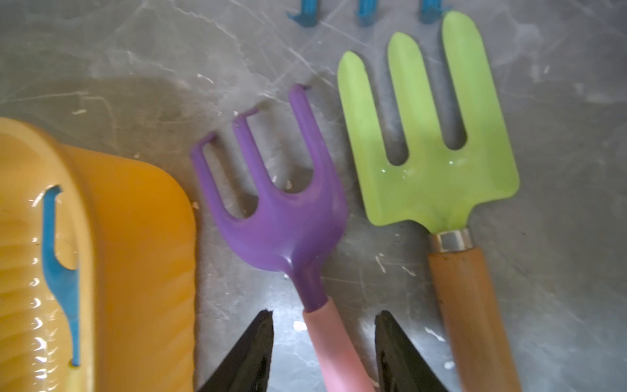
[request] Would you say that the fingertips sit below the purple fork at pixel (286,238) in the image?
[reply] Yes.
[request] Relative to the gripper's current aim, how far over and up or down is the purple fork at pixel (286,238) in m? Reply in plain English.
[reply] 0.016 meters to the left and 0.022 meters up in the tool frame.
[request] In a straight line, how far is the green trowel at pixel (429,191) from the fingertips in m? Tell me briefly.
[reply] Roughly 0.079 meters.
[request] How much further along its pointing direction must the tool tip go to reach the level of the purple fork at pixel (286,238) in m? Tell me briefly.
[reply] 0.025 meters or so.
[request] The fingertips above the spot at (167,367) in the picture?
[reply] Yes.
